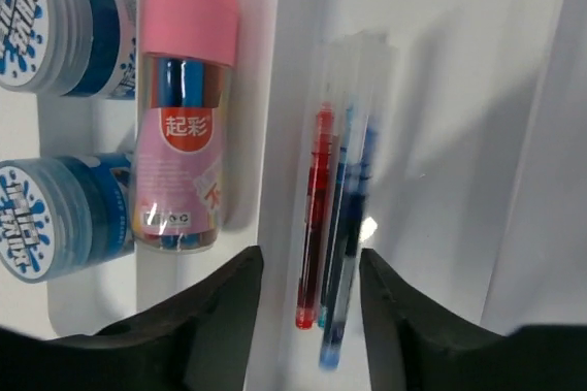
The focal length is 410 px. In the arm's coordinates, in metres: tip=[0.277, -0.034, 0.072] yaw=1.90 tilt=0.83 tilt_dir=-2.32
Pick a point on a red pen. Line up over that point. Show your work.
Red pen: pixel (319, 172)
Where the gripper would land: (355, 233)
Error right in the picture ≈ -0.018 m
Error up in the picture ≈ 0.027 m
Picture right, in the arm's axes = (cos(yaw), sin(yaw)) = (cos(1.90), sin(1.90)) = (-0.323, 0.946)
Picture up, in the arm's axes = (-sin(yaw), cos(yaw)) = (-0.946, -0.323)
Move = error right × picture right + error up × picture up = -0.018 × (-0.323, 0.946) + 0.027 × (-0.946, -0.323) = (-0.020, -0.026) m
New position = tip + move = (0.277, -0.034) + (-0.020, -0.026) = (0.257, -0.060) m
Length of the move = √((-0.020)² + (-0.026)²) = 0.033 m
Lined up before the move (within 0.02 m)? 0.033 ≥ 0.02, so no
